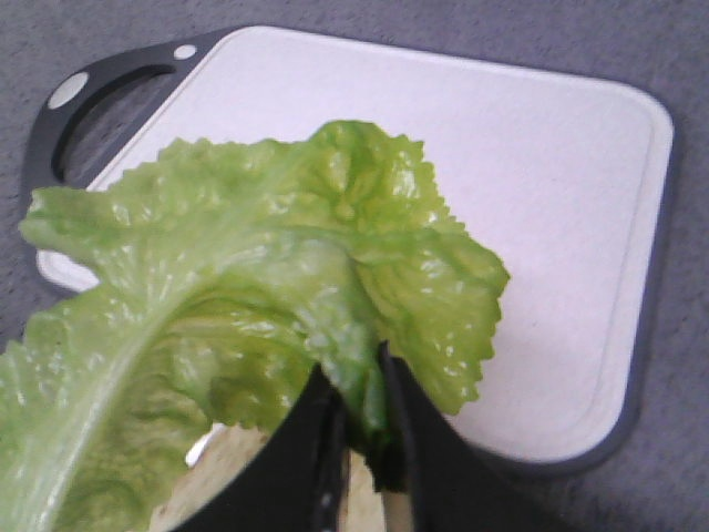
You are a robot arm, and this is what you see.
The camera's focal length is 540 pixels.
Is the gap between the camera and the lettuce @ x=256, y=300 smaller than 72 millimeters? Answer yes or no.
no
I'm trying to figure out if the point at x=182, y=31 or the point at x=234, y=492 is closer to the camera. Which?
the point at x=234, y=492
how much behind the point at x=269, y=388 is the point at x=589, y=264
126 millimeters
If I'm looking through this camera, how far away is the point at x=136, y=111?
376 millimeters
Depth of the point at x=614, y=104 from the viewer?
314 millimeters
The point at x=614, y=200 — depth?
276 millimeters
